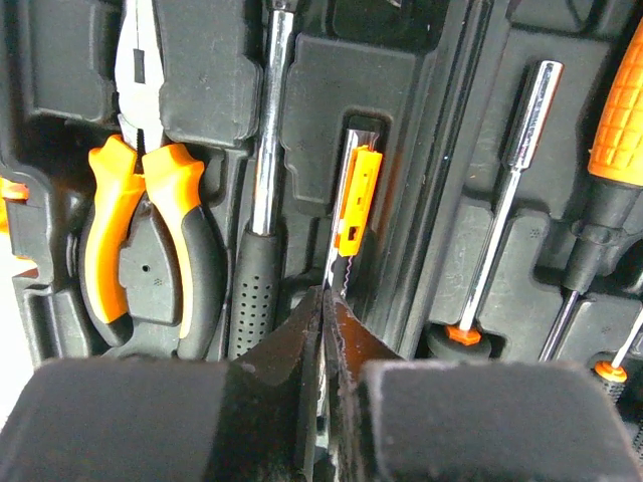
- Left or right: where is the pliers seen at column 137, row 161 relative to the jaws?
- Left, judging by the image.
- What distance separates the pliers seen at column 137, row 161 from the camera, in inches? No need to be exact.
- 5 inches, roughly.
